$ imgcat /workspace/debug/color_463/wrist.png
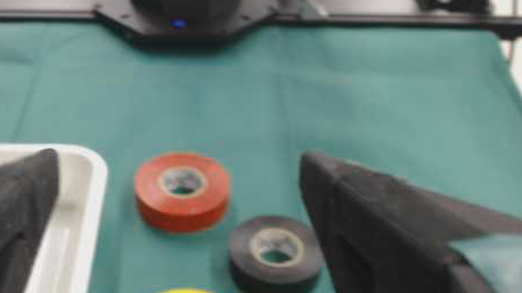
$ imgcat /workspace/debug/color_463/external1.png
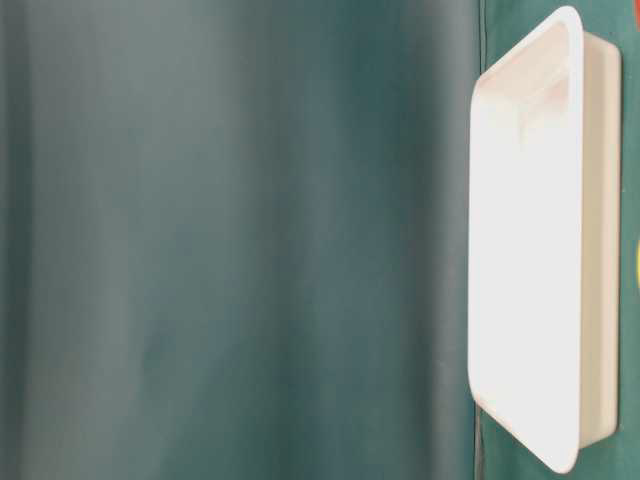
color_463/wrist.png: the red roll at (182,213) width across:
7.3 centimeters.
